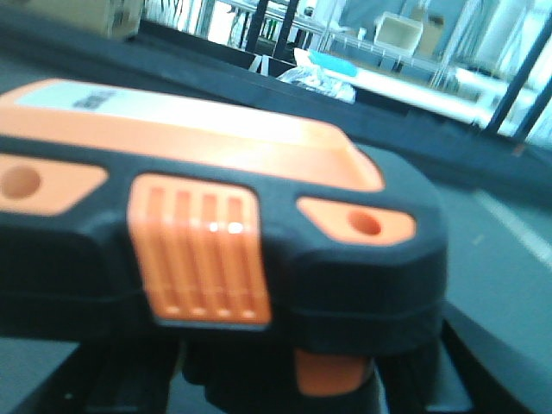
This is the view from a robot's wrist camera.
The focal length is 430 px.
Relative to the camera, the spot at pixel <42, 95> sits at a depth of 3.4 inches.
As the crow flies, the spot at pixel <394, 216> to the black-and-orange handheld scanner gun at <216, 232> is 1.1 inches.
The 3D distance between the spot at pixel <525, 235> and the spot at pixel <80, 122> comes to 29.2 inches.
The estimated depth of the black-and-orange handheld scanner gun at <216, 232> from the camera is 2.5 inches.
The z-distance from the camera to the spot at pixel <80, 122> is 3.0 inches.
